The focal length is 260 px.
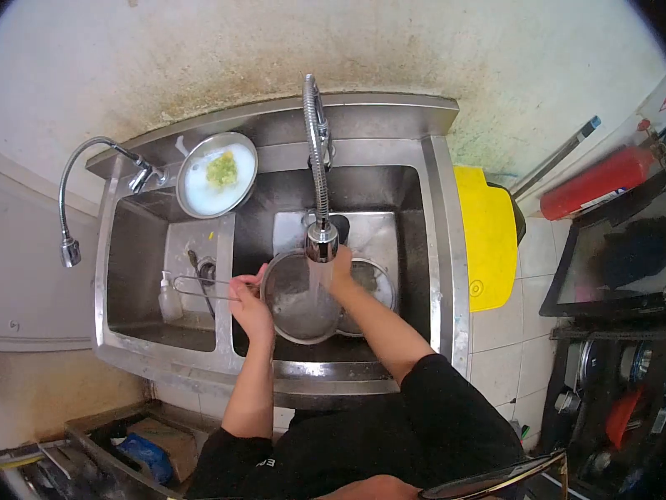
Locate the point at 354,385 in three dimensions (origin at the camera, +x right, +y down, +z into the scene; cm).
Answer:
(4.3, 25.9, 44.4)

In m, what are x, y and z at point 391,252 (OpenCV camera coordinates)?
(0.178, 0.007, 0.773)

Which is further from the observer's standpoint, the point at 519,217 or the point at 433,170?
the point at 519,217

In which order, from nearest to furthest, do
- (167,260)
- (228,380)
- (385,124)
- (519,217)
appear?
(228,380), (385,124), (519,217), (167,260)

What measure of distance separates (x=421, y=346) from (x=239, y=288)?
0.970 feet

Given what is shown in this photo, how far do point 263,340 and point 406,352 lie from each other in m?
0.22

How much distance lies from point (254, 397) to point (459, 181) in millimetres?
749

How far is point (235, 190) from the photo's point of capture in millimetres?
478

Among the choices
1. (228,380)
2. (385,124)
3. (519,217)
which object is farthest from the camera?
(519,217)

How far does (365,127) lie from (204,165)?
360mm

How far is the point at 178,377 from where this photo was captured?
44.6 centimetres

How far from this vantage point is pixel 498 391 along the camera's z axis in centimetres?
116.7

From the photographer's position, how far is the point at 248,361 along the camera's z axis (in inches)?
14.02

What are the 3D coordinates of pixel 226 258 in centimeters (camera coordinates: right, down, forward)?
(-22.1, 1.8, 50.3)

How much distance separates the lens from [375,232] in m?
0.80

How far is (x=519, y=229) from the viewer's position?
0.66 m

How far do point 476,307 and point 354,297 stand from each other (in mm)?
485

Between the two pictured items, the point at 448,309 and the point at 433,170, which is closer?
the point at 448,309

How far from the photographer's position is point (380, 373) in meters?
0.46

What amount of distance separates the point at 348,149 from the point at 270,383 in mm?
490

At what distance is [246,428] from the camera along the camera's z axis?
1.004 ft

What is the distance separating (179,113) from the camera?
0.42 metres
